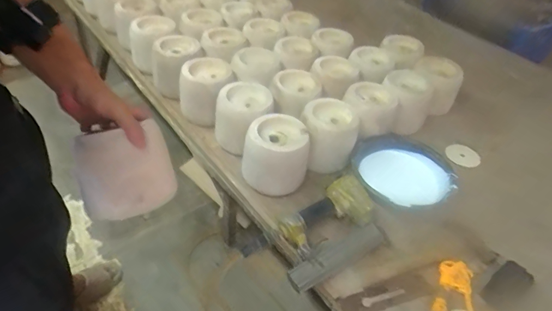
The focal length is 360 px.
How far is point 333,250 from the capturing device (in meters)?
0.664

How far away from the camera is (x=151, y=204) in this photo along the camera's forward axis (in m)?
0.525

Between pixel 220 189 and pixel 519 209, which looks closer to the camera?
pixel 519 209

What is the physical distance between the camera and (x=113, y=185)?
51.2 centimetres

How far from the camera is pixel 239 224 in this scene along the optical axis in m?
1.371

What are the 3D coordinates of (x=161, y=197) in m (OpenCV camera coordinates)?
(-0.169, 0.062, 0.532)

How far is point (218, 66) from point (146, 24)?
10.53 inches

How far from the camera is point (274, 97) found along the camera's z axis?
2.728 feet

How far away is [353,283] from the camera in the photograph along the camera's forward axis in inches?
24.97

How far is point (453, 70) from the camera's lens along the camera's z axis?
3.166 feet

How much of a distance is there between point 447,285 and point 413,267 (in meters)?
0.062

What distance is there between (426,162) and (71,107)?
0.707m

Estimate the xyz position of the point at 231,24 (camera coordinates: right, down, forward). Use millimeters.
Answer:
(-131, -379, 1051)

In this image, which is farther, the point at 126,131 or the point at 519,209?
the point at 519,209

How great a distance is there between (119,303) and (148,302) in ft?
0.295

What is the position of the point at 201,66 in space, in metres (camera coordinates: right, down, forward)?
(-0.176, -0.211, 0.858)

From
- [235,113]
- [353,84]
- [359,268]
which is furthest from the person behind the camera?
[353,84]

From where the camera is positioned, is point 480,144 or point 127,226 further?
point 127,226

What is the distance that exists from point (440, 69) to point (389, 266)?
585mm

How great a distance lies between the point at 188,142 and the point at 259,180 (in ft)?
0.865

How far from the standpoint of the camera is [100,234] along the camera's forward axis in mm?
1333

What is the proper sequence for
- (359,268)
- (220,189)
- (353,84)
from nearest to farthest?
(359,268)
(353,84)
(220,189)

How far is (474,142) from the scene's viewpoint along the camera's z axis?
3.054 feet
